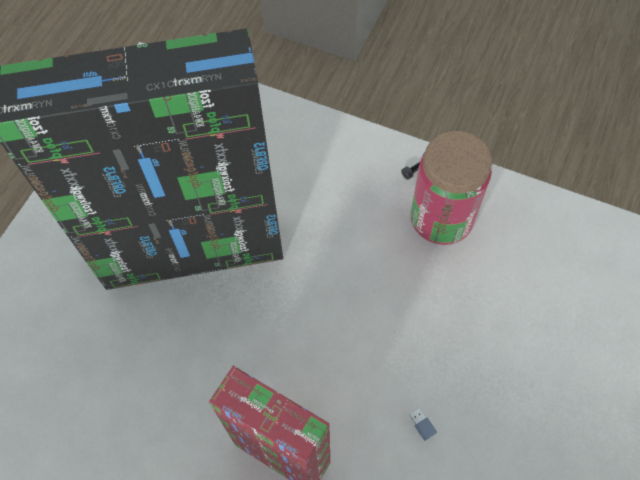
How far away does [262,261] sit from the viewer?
0.822m

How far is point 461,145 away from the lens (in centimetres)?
74.0

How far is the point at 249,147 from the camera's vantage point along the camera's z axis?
62.2 centimetres

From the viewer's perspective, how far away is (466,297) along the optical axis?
2.636ft

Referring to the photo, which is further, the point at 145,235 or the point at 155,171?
the point at 145,235

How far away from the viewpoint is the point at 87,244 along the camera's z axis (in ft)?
2.352

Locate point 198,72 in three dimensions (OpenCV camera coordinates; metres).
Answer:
(-0.092, -0.127, 0.555)

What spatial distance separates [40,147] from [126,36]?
5.291 feet

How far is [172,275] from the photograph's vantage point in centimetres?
81.2

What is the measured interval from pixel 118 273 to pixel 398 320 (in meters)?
0.306

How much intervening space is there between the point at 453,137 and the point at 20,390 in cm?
52.1

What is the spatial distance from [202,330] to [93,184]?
9.03 inches

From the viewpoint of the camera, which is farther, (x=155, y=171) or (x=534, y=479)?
(x=534, y=479)

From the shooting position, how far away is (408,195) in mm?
863

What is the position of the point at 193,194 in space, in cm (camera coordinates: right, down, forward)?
(-11.6, -4.2, 67.1)

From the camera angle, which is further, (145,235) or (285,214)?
(285,214)

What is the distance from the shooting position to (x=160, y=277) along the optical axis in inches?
31.92
